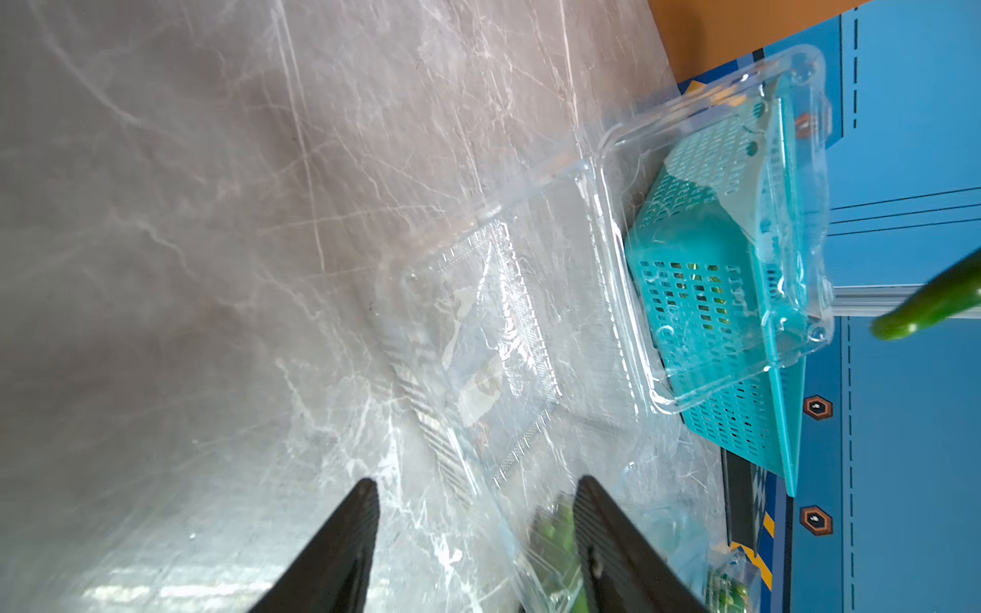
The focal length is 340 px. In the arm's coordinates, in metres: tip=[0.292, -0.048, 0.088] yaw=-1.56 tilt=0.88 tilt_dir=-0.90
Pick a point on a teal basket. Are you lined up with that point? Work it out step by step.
Teal basket: at (710, 277)
Where the gripper would land if lowered straight down: (361, 430)
Gap right in the picture ≈ 0.252 m
Gap up in the picture ≈ 0.072 m
Picture right, in the arm's axes = (cos(yaw), sin(yaw)) = (cos(-1.56), sin(-1.56)) = (0.011, -1.000)
Picture up, in the arm's axes = (-sin(yaw), cos(yaw)) = (1.000, 0.011)
Move = gap right × picture right + gap up × picture up = 0.252 × (0.011, -1.000) + 0.072 × (1.000, 0.011) = (0.075, -0.251) m
New position = tip + move = (0.292, -0.048) + (0.075, -0.251) = (0.367, -0.299) m
Distance to move = √(0.075² + (-0.251)²) = 0.262 m
Lined up (within 0.02 m)? 0.262 ≥ 0.02, so no
